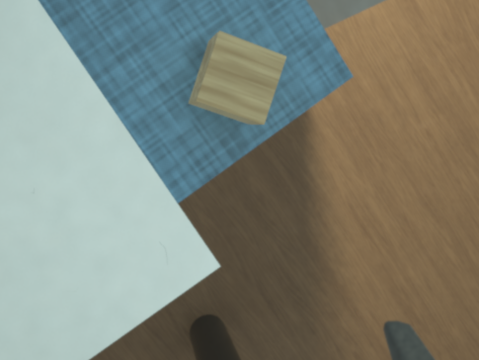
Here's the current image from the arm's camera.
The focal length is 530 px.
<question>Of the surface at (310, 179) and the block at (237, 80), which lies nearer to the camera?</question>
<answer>block at (237, 80)</answer>
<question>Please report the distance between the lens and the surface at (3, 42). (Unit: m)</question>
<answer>0.313</answer>
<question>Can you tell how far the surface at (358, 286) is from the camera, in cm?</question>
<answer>138.1</answer>
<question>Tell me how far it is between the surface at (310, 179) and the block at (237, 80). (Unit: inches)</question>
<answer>40.9</answer>
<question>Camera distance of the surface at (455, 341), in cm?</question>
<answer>145.8</answer>
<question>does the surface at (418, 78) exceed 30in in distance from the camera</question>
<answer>yes</answer>
